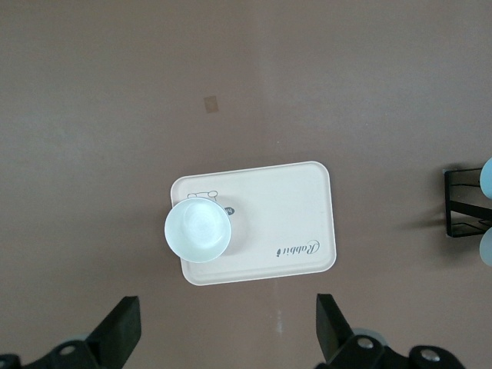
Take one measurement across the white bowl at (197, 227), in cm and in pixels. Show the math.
Physical size ≈ 11.8 cm
Opposite edges: (164, 230), (231, 230)
Size in the image = 231 - 164 = 67 px
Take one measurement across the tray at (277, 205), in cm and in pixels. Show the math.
Physical size ≈ 22.0 cm
Opposite edges: (248, 169), (261, 278)
Size in the image = √((261 - 248)² + (278 - 169)²) = 110 px
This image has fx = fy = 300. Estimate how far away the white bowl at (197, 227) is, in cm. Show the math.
Distance from the camera = focal length · physical size / size in the image = 300 · 11.8 / 67 = 52.8 cm
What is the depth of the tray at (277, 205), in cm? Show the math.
Distance from the camera = focal length · physical size / size in the image = 300 · 22.0 / 110 = 60.0 cm
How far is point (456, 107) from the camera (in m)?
0.56
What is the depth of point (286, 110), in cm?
56.0
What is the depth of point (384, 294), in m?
0.60
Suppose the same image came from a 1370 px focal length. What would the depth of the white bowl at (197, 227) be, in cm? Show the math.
Distance from the camera = focal length · physical size / size in the image = 1370 · 11.8 / 67 = 241.3 cm
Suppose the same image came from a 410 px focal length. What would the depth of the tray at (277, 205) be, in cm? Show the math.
Distance from the camera = focal length · physical size / size in the image = 410 · 22.0 / 110 = 82.0 cm
